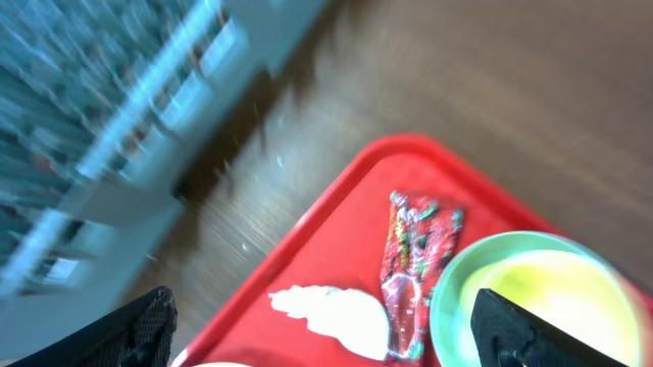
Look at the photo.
finger alignment to the white tissue: right 1.6 centimetres, then down 12.6 centimetres
the bowl at (486, 265) forward separation from the gripper tips along the gripper's axis: 10.9 centimetres
the white tissue forward separation from the gripper tips along the gripper's axis: 11.6 centimetres
distance from fingertips to the red wrapper: 19.9 centimetres
fingertip-to-bowl at (486, 265) lateral offset: right 11.0 centimetres
